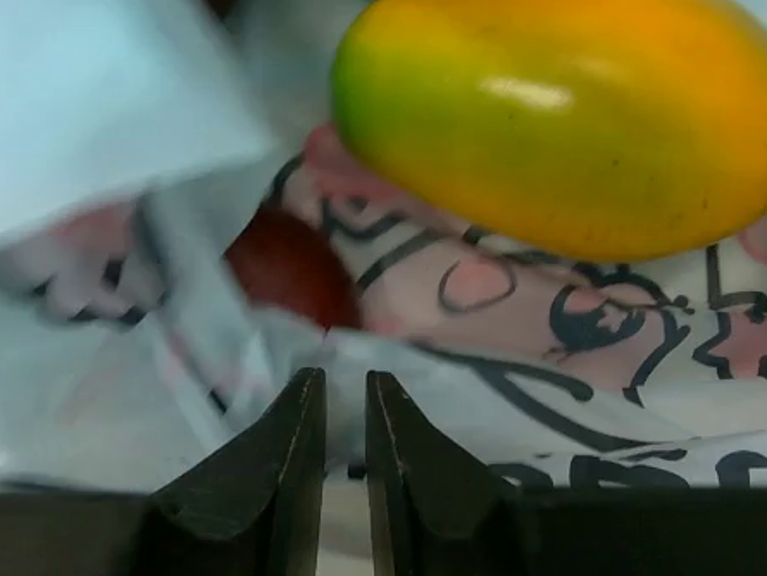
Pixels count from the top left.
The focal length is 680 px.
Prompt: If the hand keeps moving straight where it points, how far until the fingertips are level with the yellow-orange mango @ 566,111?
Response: 41 mm.

